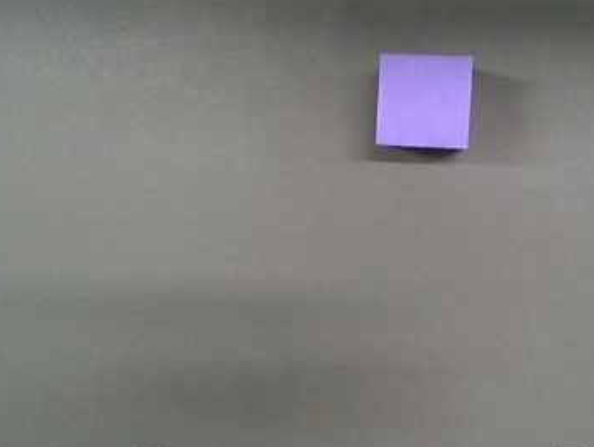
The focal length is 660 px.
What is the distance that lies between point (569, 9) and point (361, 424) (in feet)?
1.166

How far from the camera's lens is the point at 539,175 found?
472mm

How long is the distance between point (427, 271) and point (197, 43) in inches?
9.76

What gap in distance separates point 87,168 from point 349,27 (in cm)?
23.5

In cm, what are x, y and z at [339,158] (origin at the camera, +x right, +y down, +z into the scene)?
(3.3, -5.0, 50.3)

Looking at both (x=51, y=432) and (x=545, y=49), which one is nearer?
(x=545, y=49)

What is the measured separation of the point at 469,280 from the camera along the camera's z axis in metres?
0.491

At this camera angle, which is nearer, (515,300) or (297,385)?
(515,300)

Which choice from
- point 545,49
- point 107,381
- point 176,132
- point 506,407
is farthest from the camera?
point 107,381

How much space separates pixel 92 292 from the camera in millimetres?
557

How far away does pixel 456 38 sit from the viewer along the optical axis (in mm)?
476

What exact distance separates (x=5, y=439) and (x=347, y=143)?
385 millimetres

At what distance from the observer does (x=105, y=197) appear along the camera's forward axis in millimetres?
547

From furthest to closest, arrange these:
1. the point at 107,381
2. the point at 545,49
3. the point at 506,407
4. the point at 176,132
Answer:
the point at 107,381
the point at 176,132
the point at 506,407
the point at 545,49

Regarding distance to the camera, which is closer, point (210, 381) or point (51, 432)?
point (210, 381)

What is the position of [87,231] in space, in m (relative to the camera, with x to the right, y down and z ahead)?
(-0.165, 0.007, 0.553)

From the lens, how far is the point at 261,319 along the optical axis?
529 millimetres

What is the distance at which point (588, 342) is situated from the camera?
0.476 m

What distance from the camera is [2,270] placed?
1.878ft

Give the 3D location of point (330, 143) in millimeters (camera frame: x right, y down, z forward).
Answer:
(27, -61, 504)

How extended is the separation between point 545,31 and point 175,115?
0.288m

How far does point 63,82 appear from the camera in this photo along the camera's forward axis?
544mm

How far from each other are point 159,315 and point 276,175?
150mm
